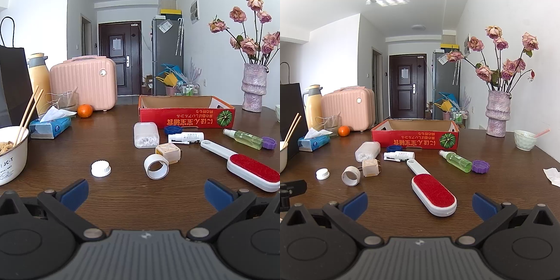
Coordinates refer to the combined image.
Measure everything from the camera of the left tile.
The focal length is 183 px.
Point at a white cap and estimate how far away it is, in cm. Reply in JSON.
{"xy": [101, 168], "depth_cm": 35.7}
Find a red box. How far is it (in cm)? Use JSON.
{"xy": [187, 117], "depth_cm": 58.0}
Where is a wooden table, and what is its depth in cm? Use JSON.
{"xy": [111, 148], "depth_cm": 47.3}
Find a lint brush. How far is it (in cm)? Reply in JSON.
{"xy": [244, 165], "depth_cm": 32.8}
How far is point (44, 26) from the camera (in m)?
2.319
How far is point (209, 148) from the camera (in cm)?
43.7
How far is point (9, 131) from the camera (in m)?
0.396
